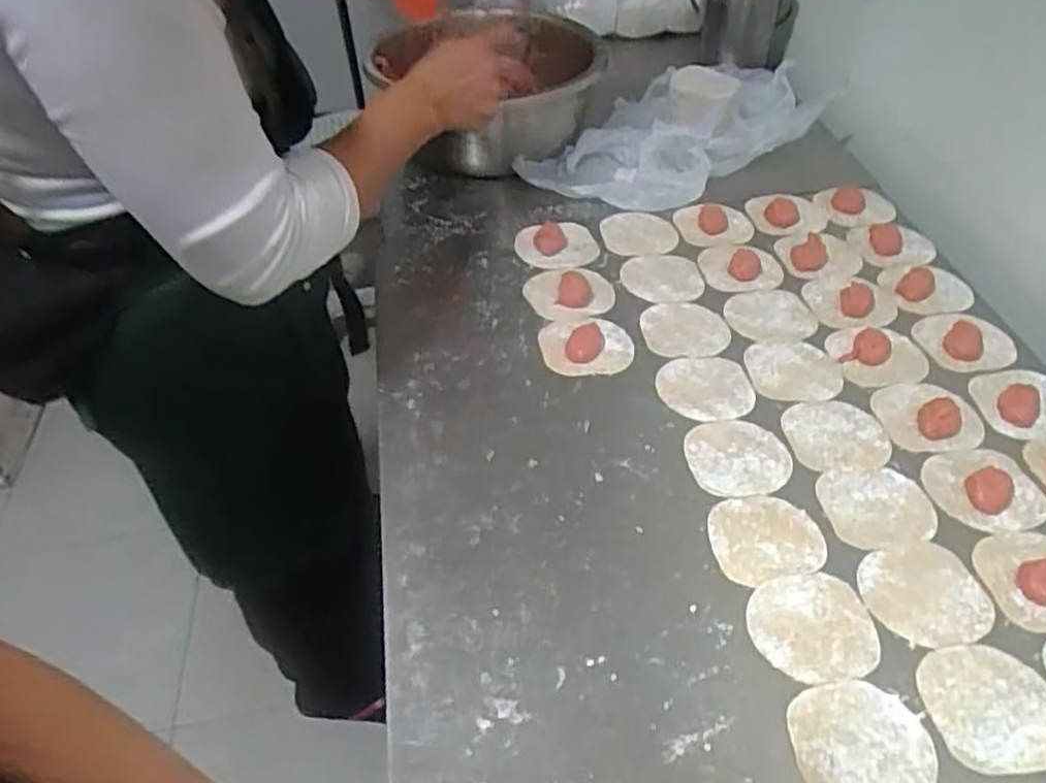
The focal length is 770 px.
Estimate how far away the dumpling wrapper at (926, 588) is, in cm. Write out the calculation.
Opposite edges: (859, 594), (987, 594)
Physical size ≈ 9.1 cm
Size in pixels = 987 − 859 = 128 px
Distance = focal length × physical size / size in pixels = 770 × 9.1 / 128 = 54.7 cm
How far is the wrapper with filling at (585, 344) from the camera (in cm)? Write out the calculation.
Opposite edges: (539, 349), (634, 345)
Physical size ≈ 9.0 cm
Size in pixels = √((634 − 539)² + (349 − 345)²) = 95 px
Distance = focal length × physical size / size in pixels = 770 × 9.0 / 95 = 72.9 cm
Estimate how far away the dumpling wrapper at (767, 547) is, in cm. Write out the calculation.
Opposite edges: (709, 542), (825, 542)
Physical size ≈ 8.8 cm
Size in pixels = 825 − 709 = 116 px
Distance = focal length × physical size / size in pixels = 770 × 8.8 / 116 = 58.4 cm
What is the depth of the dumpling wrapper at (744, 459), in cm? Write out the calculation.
Opposite edges: (685, 458), (791, 458)
Physical size ≈ 8.8 cm
Size in pixels = 791 − 685 = 106 px
Distance = focal length × physical size / size in pixels = 770 × 8.8 / 106 = 63.9 cm
